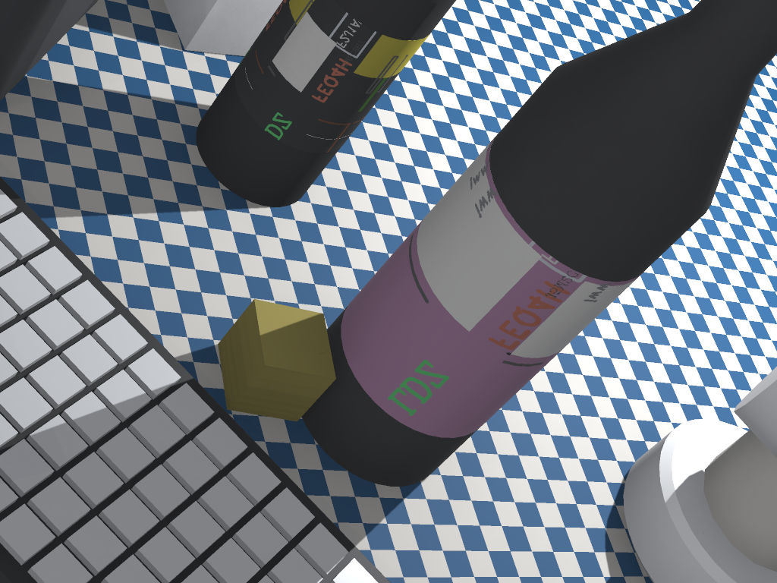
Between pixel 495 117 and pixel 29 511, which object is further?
pixel 495 117

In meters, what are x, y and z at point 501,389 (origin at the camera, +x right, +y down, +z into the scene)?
(0.045, 0.039, 0.635)

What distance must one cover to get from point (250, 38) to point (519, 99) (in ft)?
0.626

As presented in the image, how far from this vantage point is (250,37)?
79.3cm

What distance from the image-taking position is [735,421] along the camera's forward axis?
0.843 m

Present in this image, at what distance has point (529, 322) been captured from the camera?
60.1 cm

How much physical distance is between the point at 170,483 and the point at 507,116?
0.379m

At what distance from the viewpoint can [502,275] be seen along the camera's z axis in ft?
1.936

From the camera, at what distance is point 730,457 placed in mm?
729

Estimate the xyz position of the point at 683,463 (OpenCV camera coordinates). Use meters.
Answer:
(0.136, 0.079, 0.739)

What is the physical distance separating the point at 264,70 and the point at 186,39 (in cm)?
9.3

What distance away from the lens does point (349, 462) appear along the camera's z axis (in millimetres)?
670

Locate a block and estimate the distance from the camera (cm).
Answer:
[275, 360], 64.1 cm

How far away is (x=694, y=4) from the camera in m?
1.113

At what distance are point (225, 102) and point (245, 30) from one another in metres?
0.073

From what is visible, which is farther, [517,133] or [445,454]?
[445,454]

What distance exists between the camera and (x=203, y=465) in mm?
610

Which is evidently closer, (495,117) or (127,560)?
(127,560)
